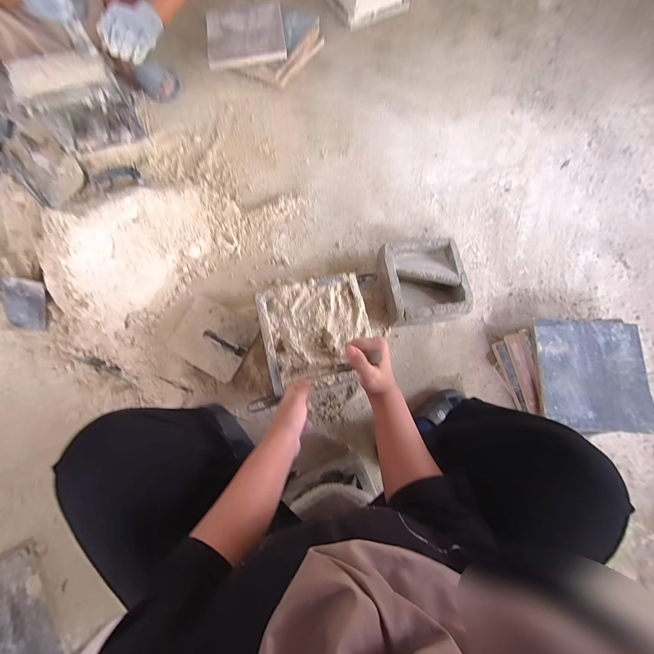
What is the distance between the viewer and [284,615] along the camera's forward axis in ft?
0.546

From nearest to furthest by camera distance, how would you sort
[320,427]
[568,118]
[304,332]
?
[304,332]
[320,427]
[568,118]

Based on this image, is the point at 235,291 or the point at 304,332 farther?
the point at 235,291

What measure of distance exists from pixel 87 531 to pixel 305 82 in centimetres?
120.5

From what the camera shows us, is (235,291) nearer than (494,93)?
Yes

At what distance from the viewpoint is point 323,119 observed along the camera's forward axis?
2.954ft

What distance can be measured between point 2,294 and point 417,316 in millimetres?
1076

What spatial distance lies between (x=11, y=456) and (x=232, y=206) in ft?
2.725

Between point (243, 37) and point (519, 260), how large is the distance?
1.068 metres

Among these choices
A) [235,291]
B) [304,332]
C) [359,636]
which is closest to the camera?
[359,636]

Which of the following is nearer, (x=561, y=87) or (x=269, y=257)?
(x=269, y=257)

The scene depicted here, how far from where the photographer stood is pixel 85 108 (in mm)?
752

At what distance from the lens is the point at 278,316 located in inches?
25.78

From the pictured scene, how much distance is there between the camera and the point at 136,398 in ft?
2.355

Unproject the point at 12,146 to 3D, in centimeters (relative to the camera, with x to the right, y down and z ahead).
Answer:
(-96.1, -55.1, 88.9)

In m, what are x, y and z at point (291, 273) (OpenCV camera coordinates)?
(-0.097, -0.147, 0.804)

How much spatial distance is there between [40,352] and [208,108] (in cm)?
87.1

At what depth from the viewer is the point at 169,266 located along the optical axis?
0.779 metres

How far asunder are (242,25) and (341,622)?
1370 millimetres

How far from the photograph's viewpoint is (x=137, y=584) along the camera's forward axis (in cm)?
34.4

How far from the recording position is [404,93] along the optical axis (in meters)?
0.898

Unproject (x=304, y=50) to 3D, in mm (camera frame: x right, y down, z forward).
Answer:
(-72, -894, 941)

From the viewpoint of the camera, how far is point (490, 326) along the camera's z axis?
0.784 metres
